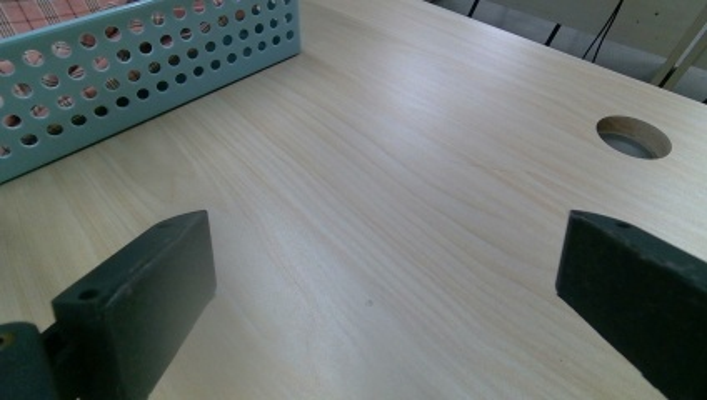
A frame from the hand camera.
<question>For the log: distance between the surface at (139, 382) and the surface at (315, 267)? Answer in meters.</question>
<answer>0.136</answer>
<question>From this vantage point, how far off is the surface at (469, 372)? Answer in meters.</question>
<answer>0.162</answer>
<question>whats closer to the camera the surface at (315, 267) or the surface at (139, 382)</question>
<answer>surface at (139, 382)</answer>
<question>Okay, how far behind the surface at (67, 54) does the surface at (354, 52) sit? Answer in meters.</question>
<answer>0.120</answer>
<question>Distance of the surface at (589, 332) from camera < 0.3 m?</question>
<answer>yep</answer>
<question>How far from the camera would you say the surface at (304, 270) is? Answer in meters.</question>
<answer>0.196</answer>
<question>What is the direct line distance between the surface at (354, 52) and the surface at (589, 332)? Answer in meters.</question>
<answer>0.293</answer>
